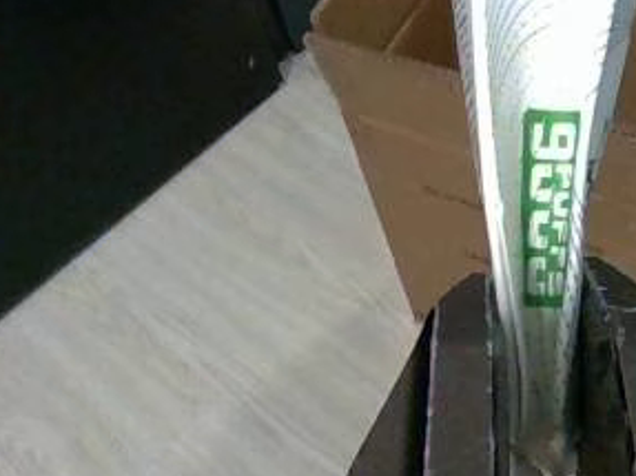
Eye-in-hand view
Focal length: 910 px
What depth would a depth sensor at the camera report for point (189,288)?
1.004 m

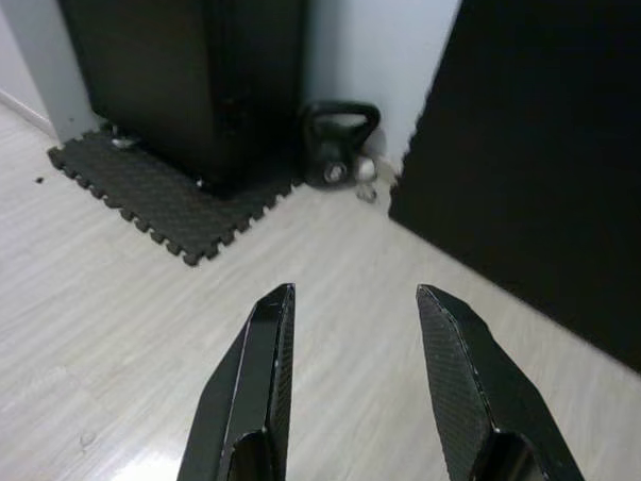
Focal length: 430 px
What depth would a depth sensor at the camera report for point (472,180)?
0.857 m

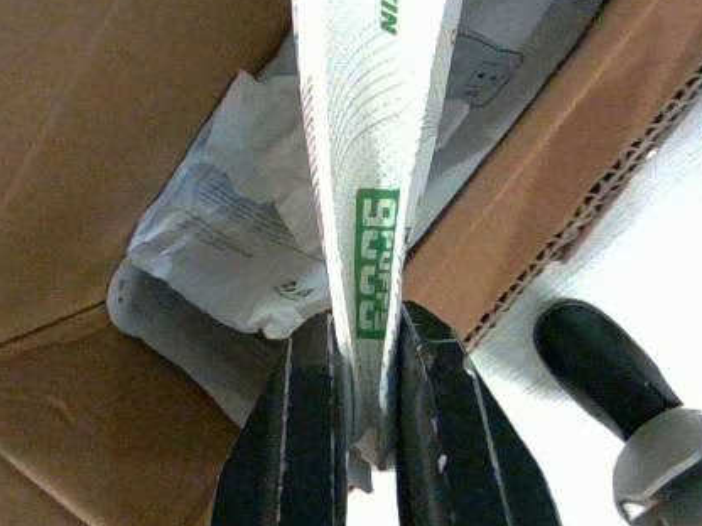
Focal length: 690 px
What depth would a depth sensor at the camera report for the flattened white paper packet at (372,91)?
0.075 m

